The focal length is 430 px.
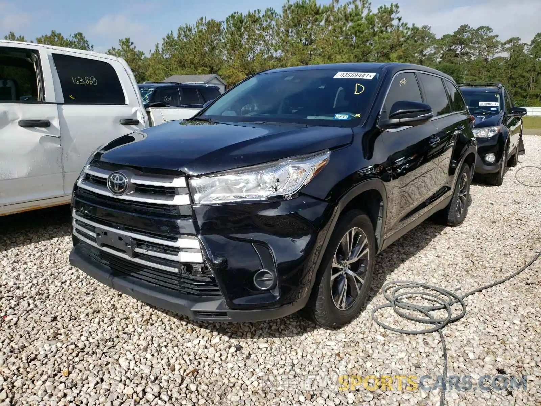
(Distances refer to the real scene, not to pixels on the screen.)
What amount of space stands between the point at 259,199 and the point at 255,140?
485mm

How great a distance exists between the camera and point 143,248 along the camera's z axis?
2457 mm

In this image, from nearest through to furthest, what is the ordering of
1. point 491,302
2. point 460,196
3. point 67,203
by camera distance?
point 491,302, point 67,203, point 460,196

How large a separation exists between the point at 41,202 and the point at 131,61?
49.8 meters

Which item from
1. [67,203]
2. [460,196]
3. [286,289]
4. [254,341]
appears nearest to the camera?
[286,289]

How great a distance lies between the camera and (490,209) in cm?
634

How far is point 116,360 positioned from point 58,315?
0.76 metres

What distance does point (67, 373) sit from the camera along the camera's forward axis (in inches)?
96.2

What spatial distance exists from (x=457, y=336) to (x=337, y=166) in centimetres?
149

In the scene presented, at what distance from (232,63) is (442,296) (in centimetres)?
3881

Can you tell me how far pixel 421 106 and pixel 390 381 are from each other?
1981 millimetres

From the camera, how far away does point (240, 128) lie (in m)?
3.02

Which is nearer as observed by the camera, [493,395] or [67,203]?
[493,395]

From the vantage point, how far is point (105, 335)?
284cm

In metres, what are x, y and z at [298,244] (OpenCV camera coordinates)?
(0.15, 0.22, 2.31)

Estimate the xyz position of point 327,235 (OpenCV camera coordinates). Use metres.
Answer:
(0.33, 0.19, 2.46)

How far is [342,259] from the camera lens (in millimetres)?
2795

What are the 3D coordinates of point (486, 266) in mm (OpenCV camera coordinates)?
(2100, 614, 4156)

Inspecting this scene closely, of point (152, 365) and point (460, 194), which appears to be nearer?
point (152, 365)

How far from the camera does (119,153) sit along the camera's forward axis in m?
2.66

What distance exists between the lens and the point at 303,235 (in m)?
2.33

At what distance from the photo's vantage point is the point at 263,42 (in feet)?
129

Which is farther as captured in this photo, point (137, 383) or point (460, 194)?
point (460, 194)
